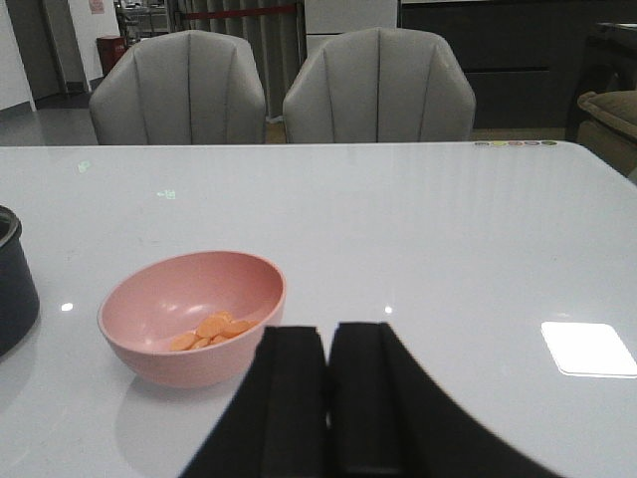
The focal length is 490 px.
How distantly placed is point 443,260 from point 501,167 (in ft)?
1.004

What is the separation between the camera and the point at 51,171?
83.5cm

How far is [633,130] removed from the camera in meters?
1.188

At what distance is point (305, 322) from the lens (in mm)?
424

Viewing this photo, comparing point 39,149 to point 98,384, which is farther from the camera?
point 39,149

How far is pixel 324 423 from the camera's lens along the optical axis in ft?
0.261

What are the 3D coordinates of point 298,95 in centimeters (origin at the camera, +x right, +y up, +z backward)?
(-4.3, 31.8, -118.2)

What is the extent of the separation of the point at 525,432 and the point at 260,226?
37.7 cm

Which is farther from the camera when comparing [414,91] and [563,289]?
[414,91]

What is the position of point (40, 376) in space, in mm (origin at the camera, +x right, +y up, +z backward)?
(-212, -115, -380)

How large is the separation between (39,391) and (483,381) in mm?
325

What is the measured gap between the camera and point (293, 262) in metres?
0.519

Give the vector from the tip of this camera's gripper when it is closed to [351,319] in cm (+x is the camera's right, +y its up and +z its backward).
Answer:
(2.8, -4.8, -30.7)

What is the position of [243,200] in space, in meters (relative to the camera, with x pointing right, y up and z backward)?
(-0.101, 0.037, -0.682)

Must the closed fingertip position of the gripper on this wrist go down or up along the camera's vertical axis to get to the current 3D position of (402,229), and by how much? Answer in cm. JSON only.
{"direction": "up", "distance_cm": 2.9}

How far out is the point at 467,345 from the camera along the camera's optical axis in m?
0.389

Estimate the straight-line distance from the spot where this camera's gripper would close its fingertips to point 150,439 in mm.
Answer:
255

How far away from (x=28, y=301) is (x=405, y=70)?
100.5 cm

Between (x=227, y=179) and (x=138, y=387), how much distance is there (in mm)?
440

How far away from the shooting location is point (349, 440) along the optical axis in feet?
0.252

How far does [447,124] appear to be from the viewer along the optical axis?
45.11 inches

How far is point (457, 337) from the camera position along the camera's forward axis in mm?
399

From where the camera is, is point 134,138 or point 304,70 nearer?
point 304,70

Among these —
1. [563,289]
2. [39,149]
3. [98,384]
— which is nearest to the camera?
[98,384]

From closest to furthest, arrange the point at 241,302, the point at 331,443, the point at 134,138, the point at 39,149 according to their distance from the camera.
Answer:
the point at 331,443 → the point at 241,302 → the point at 39,149 → the point at 134,138

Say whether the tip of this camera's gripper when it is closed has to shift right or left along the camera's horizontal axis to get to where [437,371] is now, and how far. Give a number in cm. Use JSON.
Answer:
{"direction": "right", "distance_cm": 8.7}

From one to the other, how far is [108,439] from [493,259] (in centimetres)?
38.2
